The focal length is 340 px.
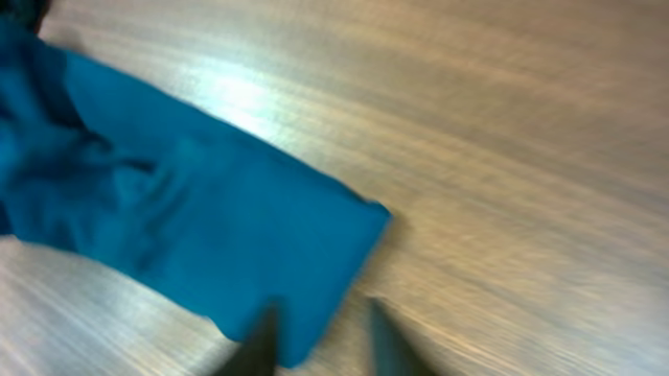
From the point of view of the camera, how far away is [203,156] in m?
0.308

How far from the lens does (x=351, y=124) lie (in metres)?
0.288

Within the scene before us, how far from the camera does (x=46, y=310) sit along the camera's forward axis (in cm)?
34.6

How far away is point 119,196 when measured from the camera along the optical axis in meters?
0.319

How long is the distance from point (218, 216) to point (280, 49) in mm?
162

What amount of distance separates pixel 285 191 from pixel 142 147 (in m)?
0.158

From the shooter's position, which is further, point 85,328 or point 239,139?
point 85,328

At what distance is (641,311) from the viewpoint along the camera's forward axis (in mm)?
228

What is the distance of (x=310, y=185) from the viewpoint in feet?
0.926

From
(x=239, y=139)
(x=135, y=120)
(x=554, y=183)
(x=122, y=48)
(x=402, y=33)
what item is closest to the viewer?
(x=554, y=183)

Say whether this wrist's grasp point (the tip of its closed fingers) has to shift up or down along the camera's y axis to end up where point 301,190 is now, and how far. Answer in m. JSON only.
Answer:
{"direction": "up", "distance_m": 0.032}

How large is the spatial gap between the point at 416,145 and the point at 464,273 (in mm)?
105

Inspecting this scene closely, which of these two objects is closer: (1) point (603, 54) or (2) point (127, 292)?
(1) point (603, 54)

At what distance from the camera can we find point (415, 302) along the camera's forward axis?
26.2cm

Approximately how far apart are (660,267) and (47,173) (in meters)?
0.510

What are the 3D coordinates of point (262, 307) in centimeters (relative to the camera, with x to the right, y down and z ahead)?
(-5.6, 10.0, 28.0)

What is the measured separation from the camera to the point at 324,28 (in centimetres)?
30.3

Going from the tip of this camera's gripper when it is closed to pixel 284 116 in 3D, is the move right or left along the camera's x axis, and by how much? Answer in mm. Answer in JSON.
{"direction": "left", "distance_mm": 41}

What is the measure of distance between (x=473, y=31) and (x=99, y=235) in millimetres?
378

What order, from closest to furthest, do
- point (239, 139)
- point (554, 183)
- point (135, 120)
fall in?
point (554, 183), point (239, 139), point (135, 120)

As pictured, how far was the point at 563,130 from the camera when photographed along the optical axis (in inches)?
9.83

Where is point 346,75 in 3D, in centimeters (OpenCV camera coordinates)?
(1.3, -9.7, 29.4)

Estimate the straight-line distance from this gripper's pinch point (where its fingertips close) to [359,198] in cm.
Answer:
18.5

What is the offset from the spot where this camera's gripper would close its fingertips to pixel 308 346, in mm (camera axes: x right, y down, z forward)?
(-18, 93, 176)

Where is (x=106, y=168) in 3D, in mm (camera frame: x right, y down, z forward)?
(-220, -18, 328)

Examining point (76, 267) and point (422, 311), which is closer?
point (422, 311)

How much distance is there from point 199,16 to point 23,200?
9.65 inches
